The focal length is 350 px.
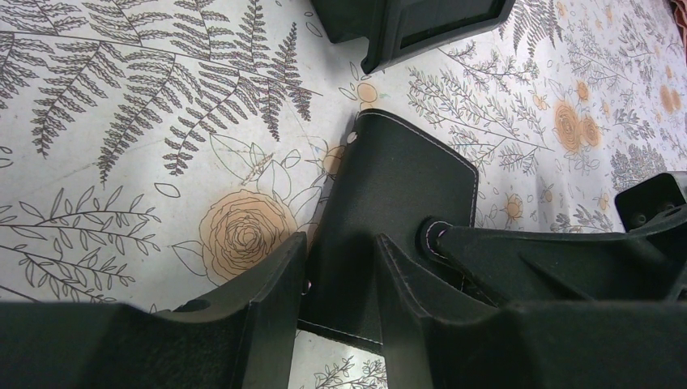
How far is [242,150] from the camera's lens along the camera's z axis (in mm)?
145

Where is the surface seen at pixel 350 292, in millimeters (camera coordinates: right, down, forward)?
(2, 40, 145)

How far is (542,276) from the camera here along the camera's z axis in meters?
0.15

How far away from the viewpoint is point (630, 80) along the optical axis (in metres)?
0.39

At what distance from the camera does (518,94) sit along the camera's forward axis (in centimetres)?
26.3

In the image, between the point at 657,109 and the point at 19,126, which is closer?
the point at 19,126

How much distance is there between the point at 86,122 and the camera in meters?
0.12

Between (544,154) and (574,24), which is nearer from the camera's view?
(544,154)

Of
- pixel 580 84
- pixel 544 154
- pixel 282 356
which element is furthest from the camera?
pixel 580 84

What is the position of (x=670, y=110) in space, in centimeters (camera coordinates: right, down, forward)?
(42.2, -11.4, 44.8)

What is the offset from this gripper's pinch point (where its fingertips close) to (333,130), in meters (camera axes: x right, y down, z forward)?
(-0.004, -0.052, 0.021)

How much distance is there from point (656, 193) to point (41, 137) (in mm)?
301

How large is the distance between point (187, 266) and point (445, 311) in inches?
3.83

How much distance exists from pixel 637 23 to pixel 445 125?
415mm

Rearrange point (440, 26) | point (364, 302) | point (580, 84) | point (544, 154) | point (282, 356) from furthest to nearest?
1. point (580, 84)
2. point (544, 154)
3. point (440, 26)
4. point (364, 302)
5. point (282, 356)

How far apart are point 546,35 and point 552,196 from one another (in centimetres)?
14.7

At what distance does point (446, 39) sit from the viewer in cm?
17.7

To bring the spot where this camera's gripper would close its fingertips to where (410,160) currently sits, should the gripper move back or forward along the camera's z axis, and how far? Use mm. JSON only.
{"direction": "forward", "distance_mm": 19}

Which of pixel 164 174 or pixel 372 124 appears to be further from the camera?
pixel 372 124

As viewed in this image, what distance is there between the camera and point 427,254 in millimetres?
162

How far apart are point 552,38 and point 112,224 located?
0.36 m

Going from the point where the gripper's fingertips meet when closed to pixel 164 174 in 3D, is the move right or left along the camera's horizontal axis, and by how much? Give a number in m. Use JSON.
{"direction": "left", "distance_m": 0.065}

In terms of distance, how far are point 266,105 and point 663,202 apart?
0.23 m

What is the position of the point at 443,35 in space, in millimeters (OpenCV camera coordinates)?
(49, -82, 174)

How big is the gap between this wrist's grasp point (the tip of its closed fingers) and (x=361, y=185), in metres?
0.03

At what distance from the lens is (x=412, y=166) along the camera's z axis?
0.17m

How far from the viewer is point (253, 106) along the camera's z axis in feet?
0.49
